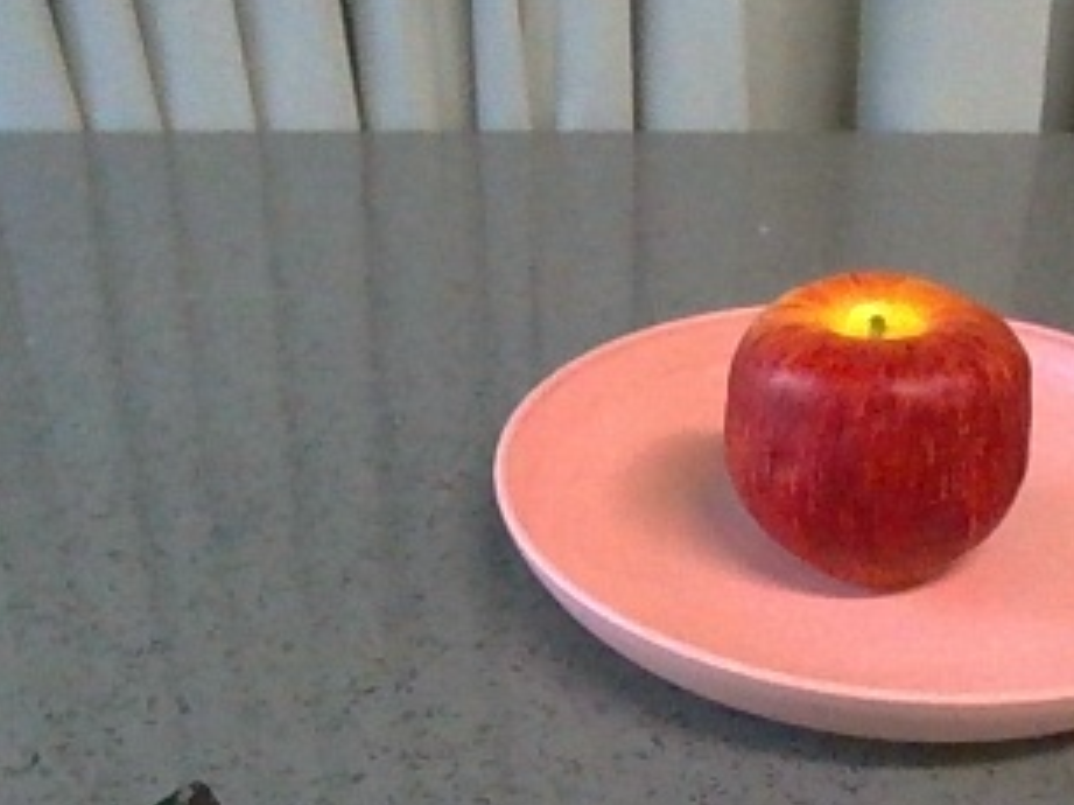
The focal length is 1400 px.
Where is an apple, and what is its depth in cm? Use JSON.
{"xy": [883, 386], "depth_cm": 29.7}
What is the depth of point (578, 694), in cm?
30.5
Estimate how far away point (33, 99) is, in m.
0.694
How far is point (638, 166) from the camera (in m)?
0.658
